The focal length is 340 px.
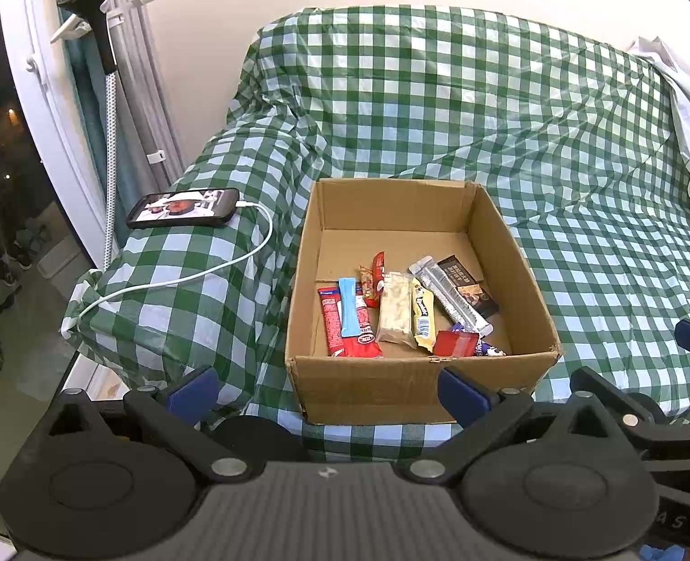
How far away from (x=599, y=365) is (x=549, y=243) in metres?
0.284

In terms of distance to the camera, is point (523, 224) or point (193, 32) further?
point (193, 32)

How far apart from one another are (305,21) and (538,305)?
2.430ft

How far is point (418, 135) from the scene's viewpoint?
2.326 feet

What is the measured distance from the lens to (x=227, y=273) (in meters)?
0.377

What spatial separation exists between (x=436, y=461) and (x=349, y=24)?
2.679 feet

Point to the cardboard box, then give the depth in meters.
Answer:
(412, 383), 0.304 meters

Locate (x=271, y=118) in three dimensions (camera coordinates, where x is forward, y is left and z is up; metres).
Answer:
(0.665, 0.157, 0.355)

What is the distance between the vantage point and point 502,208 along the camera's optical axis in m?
0.658

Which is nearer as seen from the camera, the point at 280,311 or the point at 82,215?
the point at 280,311

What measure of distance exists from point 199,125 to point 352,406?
1002mm

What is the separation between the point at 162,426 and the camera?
6.9 cm

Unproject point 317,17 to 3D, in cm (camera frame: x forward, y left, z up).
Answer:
(59.8, 5.4, 60.2)

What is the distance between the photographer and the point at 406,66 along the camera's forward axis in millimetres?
639

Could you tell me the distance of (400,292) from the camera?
44.2 cm

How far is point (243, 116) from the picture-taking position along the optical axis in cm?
74.3

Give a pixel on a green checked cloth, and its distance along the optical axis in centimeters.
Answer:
[543, 164], 66.5 centimeters

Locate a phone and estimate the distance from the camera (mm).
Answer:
(183, 208), 402 mm

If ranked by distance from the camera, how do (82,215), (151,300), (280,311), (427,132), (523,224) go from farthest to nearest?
(82,215) > (427,132) > (523,224) > (280,311) > (151,300)

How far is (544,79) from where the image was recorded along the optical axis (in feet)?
1.968

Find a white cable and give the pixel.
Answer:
[229,263]

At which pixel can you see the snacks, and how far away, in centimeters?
(403,308), 41.8 centimeters
